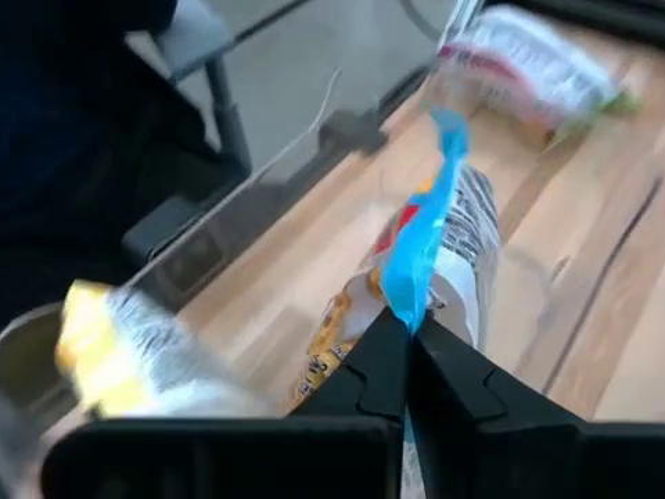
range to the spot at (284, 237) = 319 millimeters
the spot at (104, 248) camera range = 590 millimeters
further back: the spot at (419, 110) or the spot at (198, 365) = The spot at (419, 110)
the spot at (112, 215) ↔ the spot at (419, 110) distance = 421 millimeters
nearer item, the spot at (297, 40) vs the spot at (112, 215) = The spot at (112, 215)
